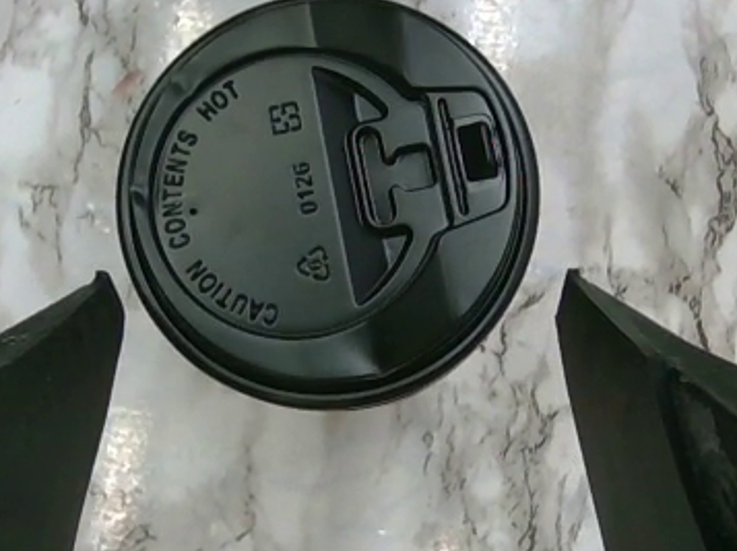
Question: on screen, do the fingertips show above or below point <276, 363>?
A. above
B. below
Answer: A

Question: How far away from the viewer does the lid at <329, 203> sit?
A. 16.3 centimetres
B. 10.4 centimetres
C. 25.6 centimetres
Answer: A

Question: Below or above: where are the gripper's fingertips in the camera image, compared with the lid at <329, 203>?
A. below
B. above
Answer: A

